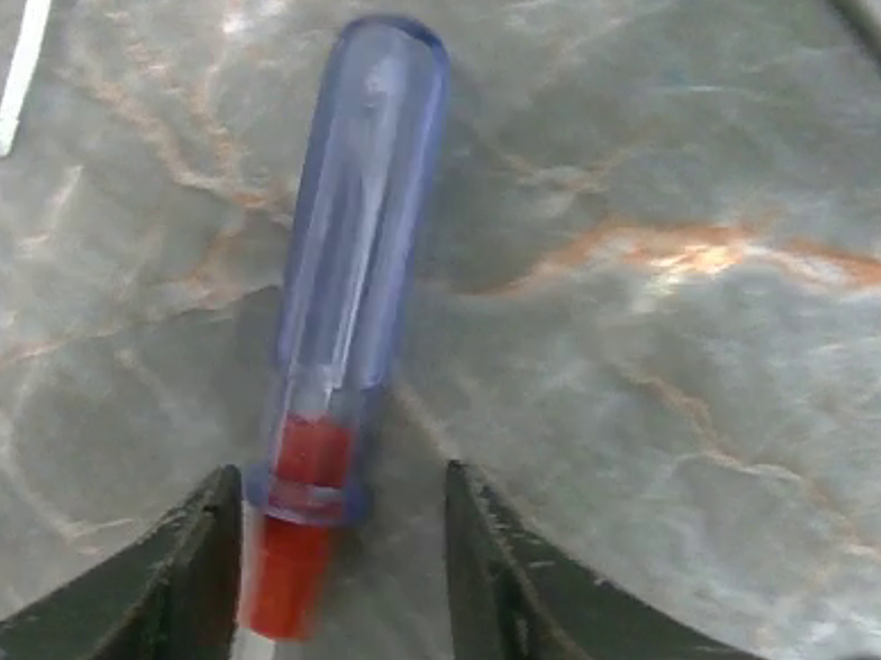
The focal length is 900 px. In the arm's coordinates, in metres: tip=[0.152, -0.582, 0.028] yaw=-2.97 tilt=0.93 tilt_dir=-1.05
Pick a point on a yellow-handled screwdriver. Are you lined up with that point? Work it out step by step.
Yellow-handled screwdriver: pixel (23, 46)
Spot straight below the gripper: (354, 490)
Gap right in the picture ≈ -0.076 m
Gap up in the picture ≈ 0.088 m
Picture right, in the arm's axes = (cos(yaw), sin(yaw)) = (cos(-2.97), sin(-2.97)) = (-0.985, -0.171)
Picture up, in the arm's axes = (-sin(yaw), cos(yaw)) = (0.171, -0.985)
Move = gap right · picture right + gap up · picture up = -0.076 · (-0.985, -0.171) + 0.088 · (0.171, -0.985) = (0.090, -0.074) m
Target = tip + move = (0.152, -0.582) + (0.090, -0.074) = (0.242, -0.656) m
Length of the move = √(0.090² + (-0.074)²) = 0.117 m
Lined up (within 0.02 m)? 0.117 ≥ 0.02, so no
